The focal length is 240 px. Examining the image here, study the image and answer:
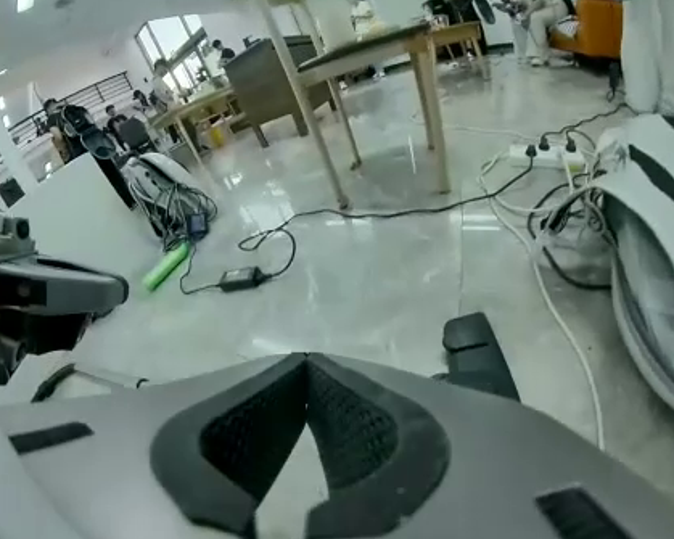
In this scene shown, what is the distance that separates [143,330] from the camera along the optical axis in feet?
2.03

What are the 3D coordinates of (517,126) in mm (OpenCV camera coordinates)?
(756, -546, 781)

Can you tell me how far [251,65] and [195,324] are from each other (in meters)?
1.77

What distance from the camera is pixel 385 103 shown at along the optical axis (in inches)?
65.39

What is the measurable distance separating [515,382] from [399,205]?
0.50 m

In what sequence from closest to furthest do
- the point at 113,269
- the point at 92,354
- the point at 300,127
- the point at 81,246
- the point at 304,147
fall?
the point at 92,354, the point at 81,246, the point at 113,269, the point at 304,147, the point at 300,127

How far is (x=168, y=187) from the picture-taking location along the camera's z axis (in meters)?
0.88

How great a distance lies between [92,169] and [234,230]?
2.449 ft

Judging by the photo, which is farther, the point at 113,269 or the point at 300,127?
the point at 300,127

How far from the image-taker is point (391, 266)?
0.52 meters

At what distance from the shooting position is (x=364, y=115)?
61.76 inches

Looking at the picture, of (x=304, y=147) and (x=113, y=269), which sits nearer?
(x=113, y=269)

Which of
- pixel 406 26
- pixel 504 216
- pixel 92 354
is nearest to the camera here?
pixel 406 26

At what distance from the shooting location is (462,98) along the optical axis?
121.2cm

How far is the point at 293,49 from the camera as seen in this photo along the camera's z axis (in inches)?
55.40

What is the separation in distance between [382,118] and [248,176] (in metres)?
0.93

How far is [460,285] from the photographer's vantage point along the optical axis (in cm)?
43.9

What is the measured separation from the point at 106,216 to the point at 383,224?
46.13 inches

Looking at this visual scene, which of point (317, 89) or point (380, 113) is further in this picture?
point (317, 89)

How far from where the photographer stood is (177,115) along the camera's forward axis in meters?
2.08

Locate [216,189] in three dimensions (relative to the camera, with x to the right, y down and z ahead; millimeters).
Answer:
(-793, -518, 1418)

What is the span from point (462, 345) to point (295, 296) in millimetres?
353

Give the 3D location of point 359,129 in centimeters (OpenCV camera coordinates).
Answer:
(15.3, -83.7, 132.1)
